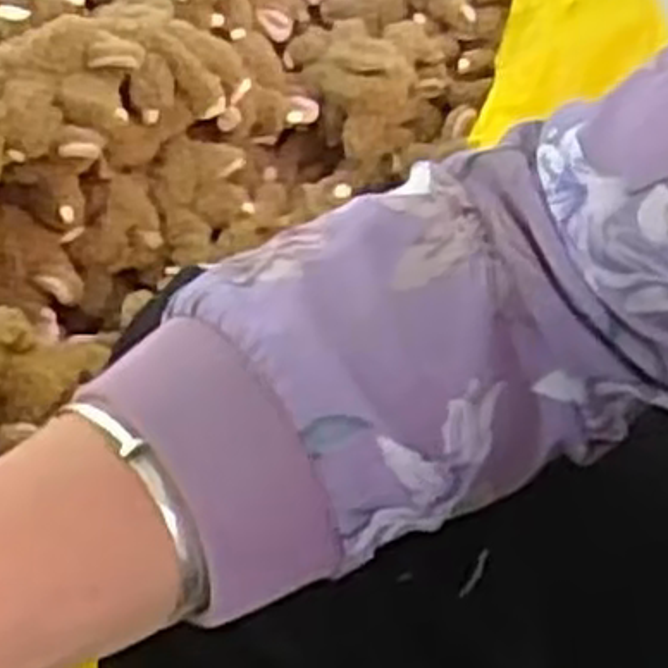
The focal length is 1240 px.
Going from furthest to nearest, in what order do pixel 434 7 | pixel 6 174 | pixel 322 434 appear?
pixel 434 7 → pixel 6 174 → pixel 322 434

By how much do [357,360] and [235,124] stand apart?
0.66m

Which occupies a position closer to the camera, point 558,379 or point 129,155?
point 558,379

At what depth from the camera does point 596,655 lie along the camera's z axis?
0.47m

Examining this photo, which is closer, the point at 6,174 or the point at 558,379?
the point at 558,379

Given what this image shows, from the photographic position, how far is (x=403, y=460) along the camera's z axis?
0.35 metres

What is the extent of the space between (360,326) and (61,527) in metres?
0.10

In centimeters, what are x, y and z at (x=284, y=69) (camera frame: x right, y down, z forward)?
(-4.2, -22.4, 103.8)

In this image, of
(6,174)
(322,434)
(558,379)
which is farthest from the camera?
(6,174)

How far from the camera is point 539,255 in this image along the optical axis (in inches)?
14.58

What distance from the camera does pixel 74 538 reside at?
307 mm

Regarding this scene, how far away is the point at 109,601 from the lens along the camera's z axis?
31.3cm

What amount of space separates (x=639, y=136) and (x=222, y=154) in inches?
24.00

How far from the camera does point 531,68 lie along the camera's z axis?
1019mm

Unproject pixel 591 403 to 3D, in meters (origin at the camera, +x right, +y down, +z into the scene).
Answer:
(0.080, 0.021, 0.388)

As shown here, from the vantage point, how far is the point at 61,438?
12.65 inches

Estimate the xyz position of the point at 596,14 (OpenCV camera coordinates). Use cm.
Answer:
(23.1, -28.1, 106.4)

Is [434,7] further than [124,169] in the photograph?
Yes

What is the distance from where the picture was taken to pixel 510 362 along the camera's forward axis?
0.37 meters

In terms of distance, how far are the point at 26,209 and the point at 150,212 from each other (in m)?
0.09

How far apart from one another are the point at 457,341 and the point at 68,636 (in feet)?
0.43

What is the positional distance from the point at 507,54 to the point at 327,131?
16.6 cm

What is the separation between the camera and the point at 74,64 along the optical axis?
0.85 meters
